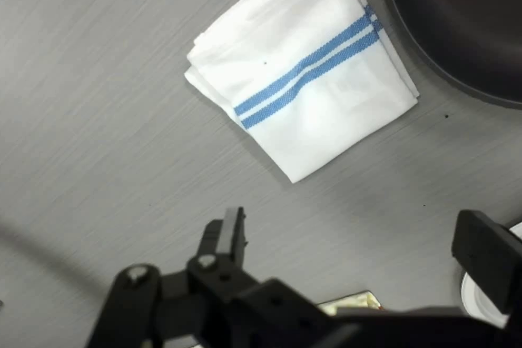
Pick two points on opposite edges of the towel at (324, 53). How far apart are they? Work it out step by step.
Physical span ≈ 15.6 cm
Endpoints: (228, 116), (377, 20)
Span in pixels = √((377 - 228)² + (116 - 20)²) = 177 px
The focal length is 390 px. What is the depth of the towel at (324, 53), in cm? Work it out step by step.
Distance from the camera = focal length · physical span / span in pixels = 390 · 15.6 / 177 = 34.4 cm
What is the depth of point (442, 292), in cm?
50.3
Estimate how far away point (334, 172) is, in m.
0.409
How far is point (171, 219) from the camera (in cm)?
45.6
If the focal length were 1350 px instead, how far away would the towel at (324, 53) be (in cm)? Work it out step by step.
Distance from the camera = focal length · physical span / span in pixels = 1350 · 15.6 / 177 = 119.0 cm
